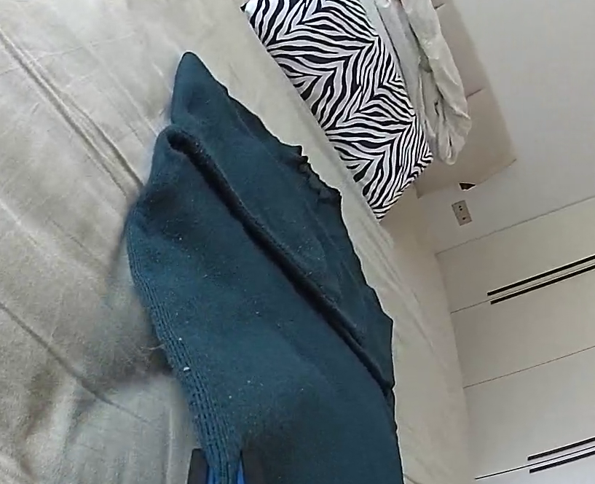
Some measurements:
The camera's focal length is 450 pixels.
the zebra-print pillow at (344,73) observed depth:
87 cm.
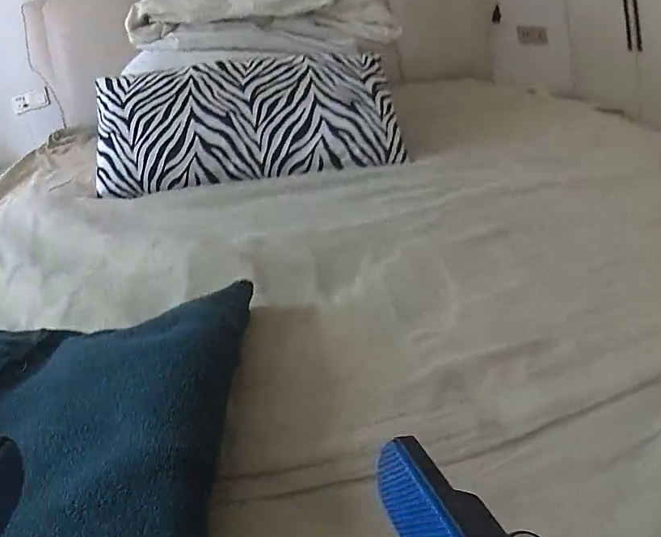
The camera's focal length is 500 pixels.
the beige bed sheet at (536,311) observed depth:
42 cm.
